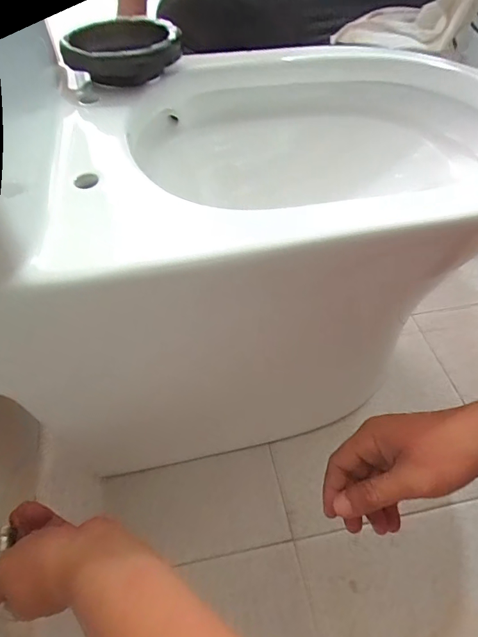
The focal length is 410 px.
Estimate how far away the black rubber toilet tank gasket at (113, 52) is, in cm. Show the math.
Edges: (59, 50), (182, 50)
Real size ≈ 12.4 cm
Apparent size = 182 − 59 = 123 px
Distance from the camera = focal length × real size / apparent size = 410 × 12.4 / 123 = 41.3 cm
